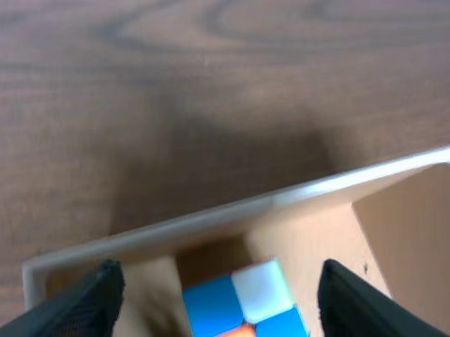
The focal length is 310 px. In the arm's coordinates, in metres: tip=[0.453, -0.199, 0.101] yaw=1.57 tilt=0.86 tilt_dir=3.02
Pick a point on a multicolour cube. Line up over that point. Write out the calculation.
Multicolour cube: pixel (241, 305)
Spot straight below the gripper: (196, 283)
Error right in the picture ≈ 0.021 m
Error up in the picture ≈ -0.010 m
Picture right, in the arm's axes = (cos(yaw), sin(yaw)) = (cos(1.57), sin(1.57)) = (0.001, 1.000)
Picture up, in the arm's axes = (-sin(yaw), cos(yaw)) = (-1.000, 0.001)
Move = error right · picture right + error up · picture up = 0.021 · (0.001, 1.000) + (-0.010) · (-1.000, 0.001) = (0.010, 0.021) m
Target = tip + move = (0.453, -0.199) + (0.010, 0.021) = (0.463, -0.178) m
Length of the move = √(0.010² + 0.021²) = 0.023 m
Lined up before the move (within 0.02 m)? 0.023 ≥ 0.02, so no
